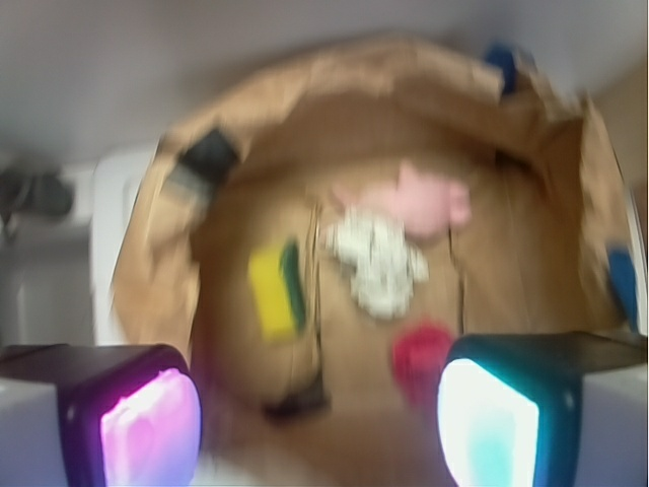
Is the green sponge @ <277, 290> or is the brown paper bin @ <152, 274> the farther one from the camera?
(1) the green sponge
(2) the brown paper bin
1
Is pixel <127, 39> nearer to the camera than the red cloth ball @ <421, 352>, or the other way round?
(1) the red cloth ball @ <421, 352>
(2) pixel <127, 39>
2
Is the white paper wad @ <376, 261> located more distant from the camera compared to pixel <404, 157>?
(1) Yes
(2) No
2
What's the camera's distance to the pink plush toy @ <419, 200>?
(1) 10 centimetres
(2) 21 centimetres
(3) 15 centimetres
2
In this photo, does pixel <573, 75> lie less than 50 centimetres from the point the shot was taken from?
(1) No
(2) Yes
2
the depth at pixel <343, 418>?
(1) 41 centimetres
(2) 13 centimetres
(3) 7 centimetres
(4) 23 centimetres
4
